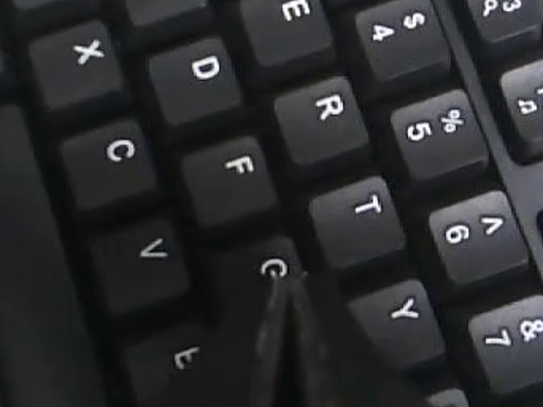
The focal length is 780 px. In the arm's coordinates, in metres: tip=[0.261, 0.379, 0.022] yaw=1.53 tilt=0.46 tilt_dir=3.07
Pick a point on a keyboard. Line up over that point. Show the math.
Keyboard: at (157, 59)
Where the gripper would land: (283, 357)
Gap right in the picture ≈ -0.024 m
Gap up in the picture ≈ 0.052 m
Picture right, in the arm's axes = (cos(yaw), sin(yaw)) = (cos(1.53), sin(1.53)) = (0.041, 0.999)
Picture up, in the arm's axes = (-sin(yaw), cos(yaw)) = (-0.999, 0.041)
Move = gap right × picture right + gap up × picture up = -0.024 × (0.041, 0.999) + 0.052 × (-0.999, 0.041) = (-0.053, -0.022) m
Goal = tip + move = (0.261, 0.379) + (-0.053, -0.022) = (0.208, 0.357) m
Length of the move = √((-0.053)² + (-0.022)²) = 0.057 m
Lined up before the move (within 0.02 m)? 0.057 ≥ 0.02, so no
